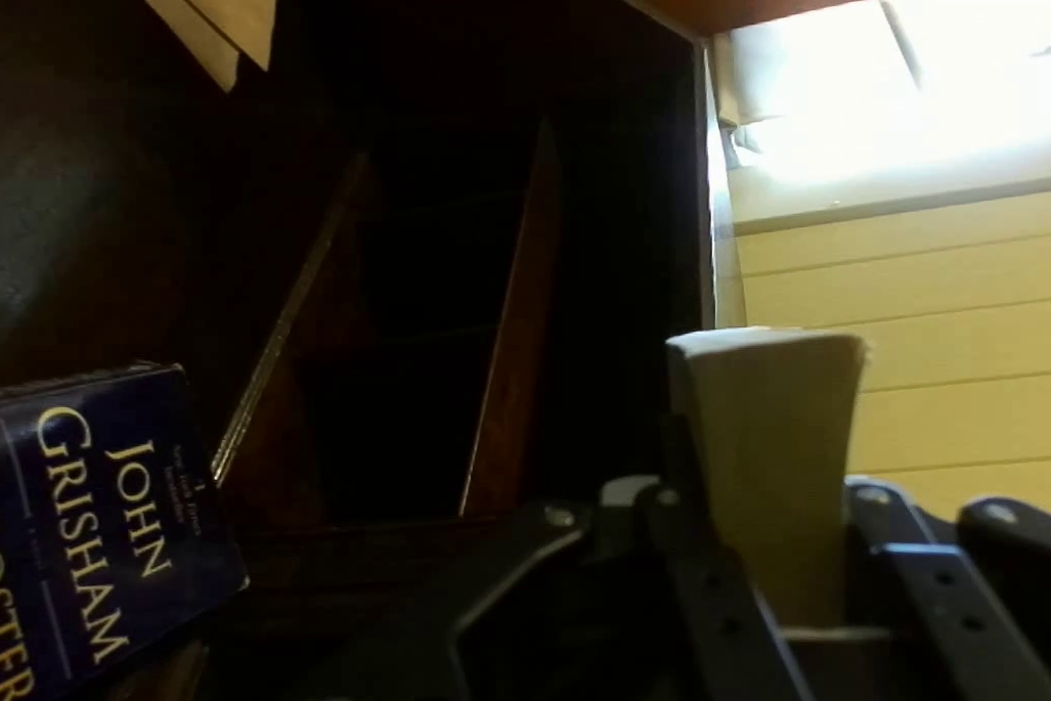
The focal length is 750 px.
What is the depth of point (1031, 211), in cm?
76.1
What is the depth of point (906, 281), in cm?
74.7
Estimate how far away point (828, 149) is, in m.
0.905
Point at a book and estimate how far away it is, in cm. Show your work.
Location: (87, 545)
Endpoints: (47, 382), (101, 673)
Apparent size = √((101 − 47)² + (673 − 382)²) = 296 px
True size ≈ 10.9 cm
Distance = focal length × true size / apparent size = 750 × 10.9 / 296 = 27.6 cm
